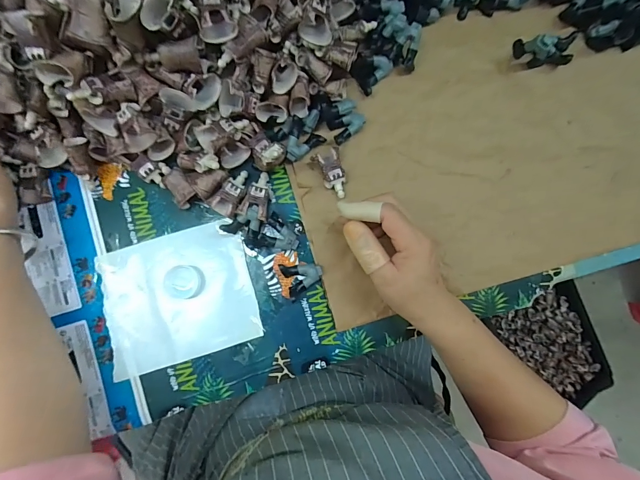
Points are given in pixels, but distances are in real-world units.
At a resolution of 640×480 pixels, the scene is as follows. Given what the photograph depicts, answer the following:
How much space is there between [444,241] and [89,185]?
357 mm

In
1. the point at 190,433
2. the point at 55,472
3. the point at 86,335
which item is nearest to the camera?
the point at 55,472

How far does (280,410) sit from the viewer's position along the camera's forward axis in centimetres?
35.2

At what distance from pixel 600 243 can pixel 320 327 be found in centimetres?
29.4

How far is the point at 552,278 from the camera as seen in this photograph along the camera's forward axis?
33.4 centimetres

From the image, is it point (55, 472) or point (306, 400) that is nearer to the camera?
point (55, 472)

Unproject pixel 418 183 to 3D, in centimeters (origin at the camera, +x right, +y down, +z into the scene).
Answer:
(10.0, -5.8, 33.7)

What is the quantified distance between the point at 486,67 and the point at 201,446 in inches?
20.14

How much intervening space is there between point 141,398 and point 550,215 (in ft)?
1.439

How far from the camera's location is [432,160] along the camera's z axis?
0.339 meters

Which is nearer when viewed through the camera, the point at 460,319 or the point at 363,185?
the point at 460,319

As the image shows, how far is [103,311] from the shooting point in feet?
1.048

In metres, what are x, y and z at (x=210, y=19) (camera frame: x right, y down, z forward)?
(-0.088, -0.177, 0.265)

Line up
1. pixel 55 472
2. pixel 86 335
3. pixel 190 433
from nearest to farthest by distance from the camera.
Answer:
pixel 55 472
pixel 86 335
pixel 190 433

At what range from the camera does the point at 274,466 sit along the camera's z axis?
230 millimetres

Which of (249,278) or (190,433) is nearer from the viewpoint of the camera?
(249,278)

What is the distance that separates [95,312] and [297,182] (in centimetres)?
23.4

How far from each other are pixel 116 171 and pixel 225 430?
0.983 ft

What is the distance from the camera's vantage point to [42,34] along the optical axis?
0.826 feet

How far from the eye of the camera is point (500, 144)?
1.123ft

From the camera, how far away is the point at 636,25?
343 millimetres

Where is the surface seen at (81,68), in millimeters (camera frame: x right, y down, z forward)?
(-191, -138, 264)

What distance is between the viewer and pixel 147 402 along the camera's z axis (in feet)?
1.024
